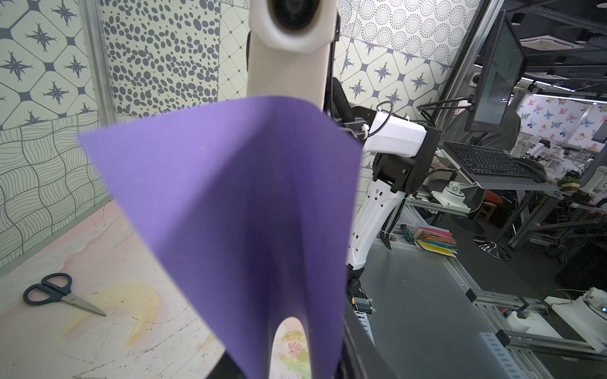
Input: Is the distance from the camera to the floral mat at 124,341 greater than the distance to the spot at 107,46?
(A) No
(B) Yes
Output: A
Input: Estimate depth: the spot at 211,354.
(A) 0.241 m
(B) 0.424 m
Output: B
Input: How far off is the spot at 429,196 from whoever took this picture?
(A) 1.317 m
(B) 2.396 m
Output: A
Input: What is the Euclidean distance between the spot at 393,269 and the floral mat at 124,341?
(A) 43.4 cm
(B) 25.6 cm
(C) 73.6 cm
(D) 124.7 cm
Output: C
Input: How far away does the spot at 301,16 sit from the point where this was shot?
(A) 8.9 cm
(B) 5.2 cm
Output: A
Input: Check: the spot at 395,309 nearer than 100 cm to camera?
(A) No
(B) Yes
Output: B
